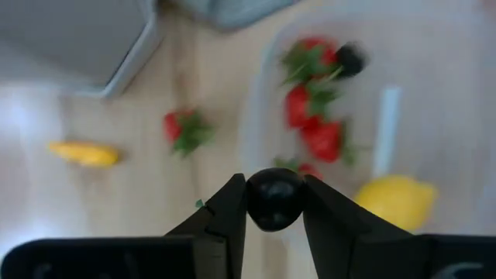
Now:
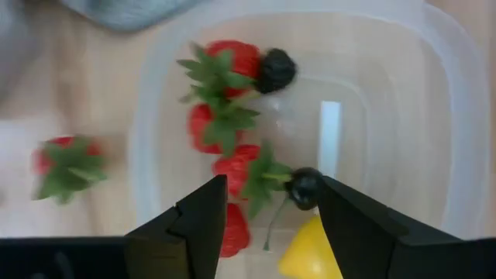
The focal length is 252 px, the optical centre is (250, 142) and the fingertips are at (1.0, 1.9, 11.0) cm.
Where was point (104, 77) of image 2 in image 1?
[211, 66]
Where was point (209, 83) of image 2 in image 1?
[303, 69]
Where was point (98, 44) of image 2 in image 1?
[207, 40]
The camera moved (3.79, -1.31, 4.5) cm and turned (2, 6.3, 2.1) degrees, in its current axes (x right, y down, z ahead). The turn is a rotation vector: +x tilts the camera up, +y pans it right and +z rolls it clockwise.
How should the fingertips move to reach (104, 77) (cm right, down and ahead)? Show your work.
In image 1: (211, 66)
Lens distortion: small
With the camera's turn undone = (211, 66) rotated by (-2, -6.3, -2.1) degrees = (180, 76)
Disparity in x = 180 - 104 = 76 px
Pixels from centre = 180 - 250 = -70 px
Depth = (focal length * move right - pixels from centre * move ahead) / disparity = (252 * 3.79 - (-70) * 4.5) / 76 = (955.08 - (-315)) / 76 = 1270.08 / 76 = 16.7 cm
Right of the camera = (x - centre x) * depth / focal length = (104 - 250) * 16.7 / 252 = -9.7 cm
Down from the camera = (y - centre y) * depth / focal length = (77 - 142) * 16.7 / 252 = -4.3 cm
Offset = (right, down, depth) - fingertips = (-9.7, -4.3, 16.7) - (1.0, 1.9, 11.0) = (-10.7, -6.2, 5.7) cm
Is that point where the fingertips would close? no
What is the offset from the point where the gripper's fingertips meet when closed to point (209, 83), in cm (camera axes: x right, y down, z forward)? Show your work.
In image 1: (303, 69)
Lens distortion: small
With the camera's turn undone = (303, 69) rotated by (-2, -6.3, -2.1) degrees = (272, 78)
Disparity in x = 272 - 209 = 63 px
Pixels from centre = 272 - 250 = 22 px
Depth = (focal length * move right - pixels from centre * move ahead) / disparity = (252 * 3.79 - 22 * 4.5) / 63 = (955.08 - 99) / 63 = 856.08 / 63 = 13.6 cm
Right of the camera = (x - centre x) * depth / focal length = (209 - 250) * 13.6 / 252 = -2.2 cm
Down from the camera = (y - centre y) * depth / focal length = (83 - 142) * 13.6 / 252 = -3.2 cm
Offset = (right, down, depth) - fingertips = (-2.2, -3.2, 13.6) - (1.0, 1.9, 11.0) = (-3.2, -5.1, 2.6) cm
Is that point where the fingertips would close? no
